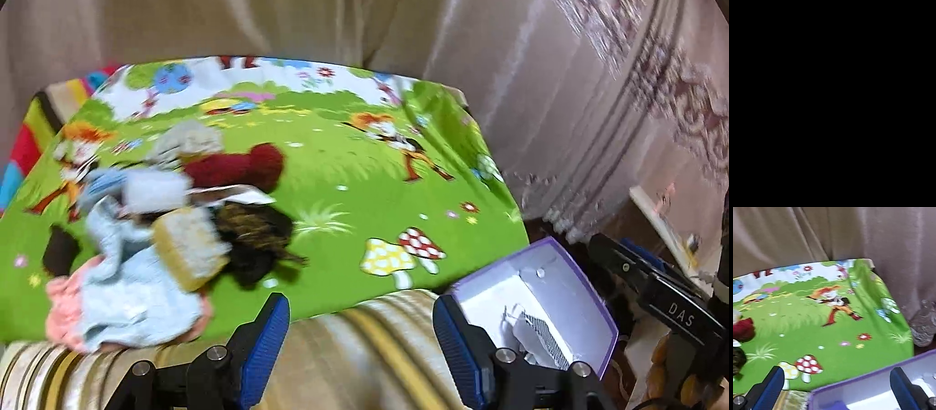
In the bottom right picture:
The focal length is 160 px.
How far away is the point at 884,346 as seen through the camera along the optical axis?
34.5 cm

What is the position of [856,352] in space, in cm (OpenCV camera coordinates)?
(4.9, 9.6, 34.2)

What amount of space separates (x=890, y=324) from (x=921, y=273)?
505 mm

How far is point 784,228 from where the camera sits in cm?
61.9

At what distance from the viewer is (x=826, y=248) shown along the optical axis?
0.743 meters

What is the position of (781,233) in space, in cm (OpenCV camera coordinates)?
(-23.3, -33.9, 63.4)

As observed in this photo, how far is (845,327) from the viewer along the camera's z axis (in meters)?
0.417

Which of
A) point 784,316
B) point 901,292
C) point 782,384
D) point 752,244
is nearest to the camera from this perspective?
point 782,384

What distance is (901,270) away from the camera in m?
0.715

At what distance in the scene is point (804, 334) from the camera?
0.405 m

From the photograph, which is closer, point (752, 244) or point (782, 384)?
point (782, 384)

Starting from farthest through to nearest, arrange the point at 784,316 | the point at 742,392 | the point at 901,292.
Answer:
the point at 901,292
the point at 784,316
the point at 742,392

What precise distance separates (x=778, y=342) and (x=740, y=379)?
0.140 meters

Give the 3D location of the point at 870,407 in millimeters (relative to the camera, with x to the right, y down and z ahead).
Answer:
(84, 231, 317)

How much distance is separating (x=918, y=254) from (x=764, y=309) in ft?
2.357

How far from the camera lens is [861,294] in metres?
0.534

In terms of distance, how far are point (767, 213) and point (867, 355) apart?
658mm

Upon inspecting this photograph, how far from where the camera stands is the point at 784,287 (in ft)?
2.282

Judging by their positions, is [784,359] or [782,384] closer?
[782,384]

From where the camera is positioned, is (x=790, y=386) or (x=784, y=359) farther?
(x=784, y=359)

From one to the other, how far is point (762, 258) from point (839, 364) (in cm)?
63.2

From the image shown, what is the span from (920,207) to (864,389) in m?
0.739

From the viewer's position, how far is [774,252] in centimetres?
69.2
